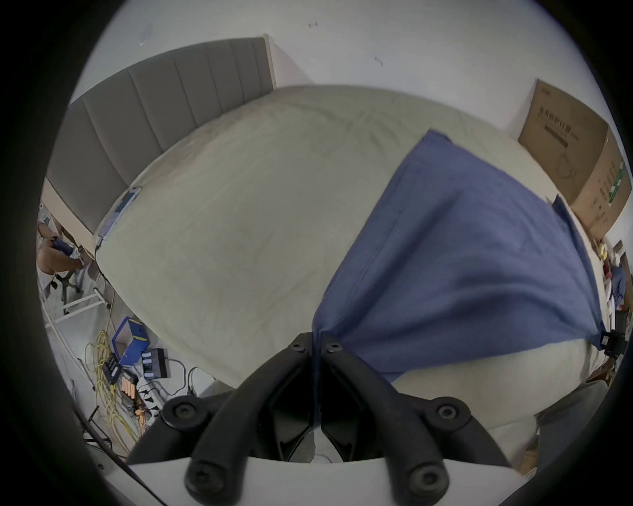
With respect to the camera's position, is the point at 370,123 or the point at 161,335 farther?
the point at 370,123

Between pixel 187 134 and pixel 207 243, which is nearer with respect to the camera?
pixel 207 243

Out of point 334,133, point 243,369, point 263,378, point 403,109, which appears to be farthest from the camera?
point 403,109

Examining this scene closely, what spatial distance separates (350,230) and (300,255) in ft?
0.180

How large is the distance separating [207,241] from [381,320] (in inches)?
7.66

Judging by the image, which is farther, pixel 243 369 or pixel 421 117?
pixel 421 117

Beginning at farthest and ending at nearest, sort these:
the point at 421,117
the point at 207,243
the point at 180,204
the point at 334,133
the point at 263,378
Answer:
the point at 421,117 → the point at 334,133 → the point at 180,204 → the point at 207,243 → the point at 263,378

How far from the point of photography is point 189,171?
28.8 cm

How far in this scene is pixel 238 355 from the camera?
12.4 centimetres

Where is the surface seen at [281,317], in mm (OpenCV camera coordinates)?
(-28, 50, 140)

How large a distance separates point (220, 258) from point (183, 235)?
7.7 cm

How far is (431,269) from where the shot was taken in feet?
0.522

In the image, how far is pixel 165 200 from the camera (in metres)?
0.244

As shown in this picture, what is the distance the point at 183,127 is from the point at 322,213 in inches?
24.73

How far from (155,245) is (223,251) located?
0.412ft

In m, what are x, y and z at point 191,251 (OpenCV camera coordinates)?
(-0.142, -0.002, 0.181)

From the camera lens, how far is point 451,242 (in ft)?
0.565

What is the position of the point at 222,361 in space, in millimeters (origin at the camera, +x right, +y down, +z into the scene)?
(-76, 87, 121)

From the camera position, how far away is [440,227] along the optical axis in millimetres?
184

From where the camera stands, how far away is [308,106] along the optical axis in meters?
0.426

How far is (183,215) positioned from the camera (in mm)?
215

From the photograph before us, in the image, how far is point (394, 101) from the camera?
0.475m

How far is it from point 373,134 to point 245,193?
256 mm
